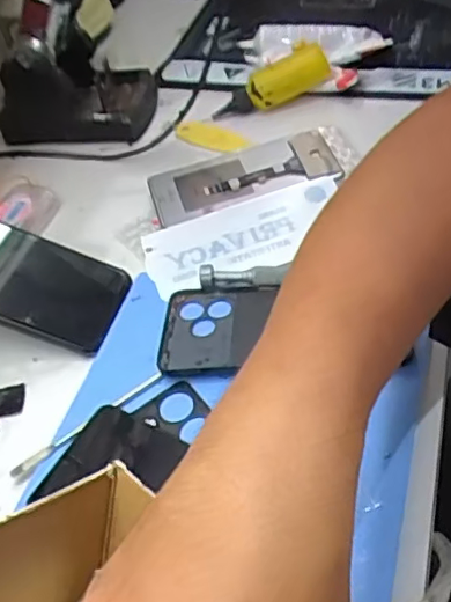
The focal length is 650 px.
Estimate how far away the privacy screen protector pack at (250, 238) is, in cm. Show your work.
Endpoints: (143, 251), (336, 189)
Real span ≈ 16.1 cm
Apparent span = √((336 - 143)² + (251 - 189)²) = 203 px
Depth = focal length · real span / apparent span = 650 · 16.1 / 203 = 51.6 cm
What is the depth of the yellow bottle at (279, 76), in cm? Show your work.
Endpoints: (214, 119), (324, 52)
Real span ≈ 13.1 cm
Apparent span = √((324 - 214)² + (119 - 52)²) = 129 px
Depth = focal length · real span / apparent span = 650 · 13.1 / 129 = 66.0 cm
